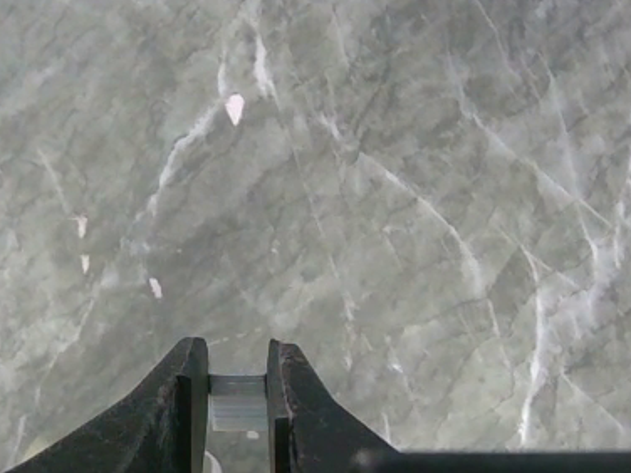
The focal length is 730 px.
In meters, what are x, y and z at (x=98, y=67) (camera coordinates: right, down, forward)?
(-0.085, -0.066, 0.282)

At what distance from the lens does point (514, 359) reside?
0.842 ft

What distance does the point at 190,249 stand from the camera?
0.913 feet

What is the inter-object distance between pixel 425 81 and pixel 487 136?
1.13 inches

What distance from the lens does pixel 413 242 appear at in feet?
0.858

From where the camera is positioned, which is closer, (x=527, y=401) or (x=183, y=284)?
(x=527, y=401)

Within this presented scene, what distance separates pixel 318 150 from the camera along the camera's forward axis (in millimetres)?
267

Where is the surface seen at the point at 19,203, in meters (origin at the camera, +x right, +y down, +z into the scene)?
(-0.122, -0.013, 0.292)

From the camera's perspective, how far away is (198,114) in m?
0.275

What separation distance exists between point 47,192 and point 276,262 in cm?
9.9

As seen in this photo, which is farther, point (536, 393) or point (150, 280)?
point (150, 280)

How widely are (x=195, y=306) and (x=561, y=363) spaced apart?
0.440 ft

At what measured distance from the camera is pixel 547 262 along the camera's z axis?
25.3cm

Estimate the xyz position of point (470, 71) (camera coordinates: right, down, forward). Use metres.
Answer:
(0.052, -0.056, 0.255)

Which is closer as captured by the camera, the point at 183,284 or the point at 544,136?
the point at 544,136

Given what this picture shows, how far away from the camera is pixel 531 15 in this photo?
25.1cm

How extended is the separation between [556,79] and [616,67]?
0.74 inches

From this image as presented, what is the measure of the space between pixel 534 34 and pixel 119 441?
0.691ft

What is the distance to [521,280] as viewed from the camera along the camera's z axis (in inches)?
10.05

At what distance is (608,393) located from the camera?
25.1 cm

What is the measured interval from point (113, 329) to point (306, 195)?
0.312 feet
